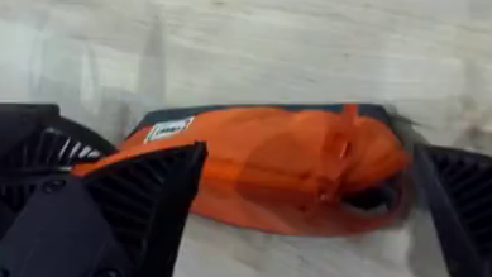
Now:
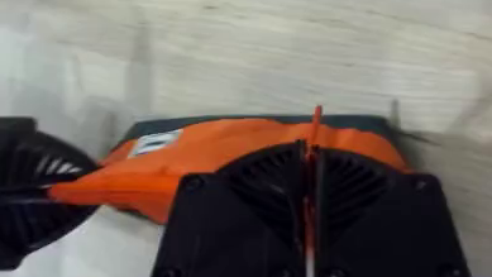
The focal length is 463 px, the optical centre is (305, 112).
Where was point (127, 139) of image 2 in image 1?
[141, 127]
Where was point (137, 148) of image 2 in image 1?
[151, 134]
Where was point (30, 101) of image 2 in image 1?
[47, 94]
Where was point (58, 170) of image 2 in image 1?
[79, 153]
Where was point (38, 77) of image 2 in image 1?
[55, 71]
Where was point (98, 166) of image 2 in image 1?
[116, 150]
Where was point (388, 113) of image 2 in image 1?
[383, 99]
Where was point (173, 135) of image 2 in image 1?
[186, 123]
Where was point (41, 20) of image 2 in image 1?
[58, 17]
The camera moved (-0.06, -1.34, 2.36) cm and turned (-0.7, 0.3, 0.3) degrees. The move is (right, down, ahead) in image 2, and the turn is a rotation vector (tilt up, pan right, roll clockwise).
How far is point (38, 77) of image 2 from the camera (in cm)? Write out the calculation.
Match in image 1: (55, 71)
Lens distortion: small
Corrected for the turn = (55, 71) rotated by (0.7, -0.3, -0.3) degrees = (51, 66)
Parallax in x = 51 − 38 = 13 px
Pixels from centre = 51 − 305 = -254 px
Depth = (focal length × move right − pixels from centre × move ahead) ÷ parallax = (463 × (-0.06) − (-254) × 2.36) ÷ 13 = (-27.78 − (-599.44)) ÷ 13 = 571.66 ÷ 13 = 44.0 cm
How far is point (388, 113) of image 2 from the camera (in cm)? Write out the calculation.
Match in image 1: (383, 99)
Lens distortion: small
Corrected for the turn = (383, 99) rotated by (0.7, -0.3, -0.3) degrees = (380, 93)
Parallax in y = 93 − 113 = -20 px
Pixels from centre = 93 − 112 = -19 px
Depth = (focal length × move down − pixels from centre × move ahead) ÷ parallax = (463 × (-1.34) − (-19) × 2.36) ÷ (-20) = (-620.42 − (-44.84)) ÷ (-20) = -575.58 ÷ (-20) = 28.8 cm
